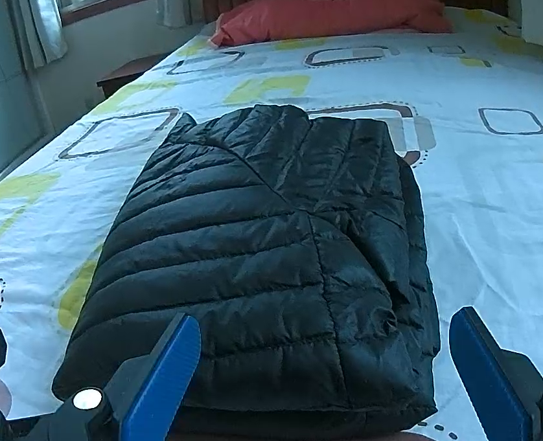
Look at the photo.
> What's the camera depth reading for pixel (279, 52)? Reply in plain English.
Looks like 1124 mm.
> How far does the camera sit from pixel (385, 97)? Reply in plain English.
Looks like 680 mm.
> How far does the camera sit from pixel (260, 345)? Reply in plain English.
Pixel (260, 345) sits about 183 mm away.
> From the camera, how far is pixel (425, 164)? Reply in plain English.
Close to 473 mm.
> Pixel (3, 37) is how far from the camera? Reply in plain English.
1877 mm, roughly.
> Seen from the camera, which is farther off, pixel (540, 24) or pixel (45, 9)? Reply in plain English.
It's pixel (45, 9).
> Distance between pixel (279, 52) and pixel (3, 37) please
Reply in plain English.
Straight line: 1954 mm.
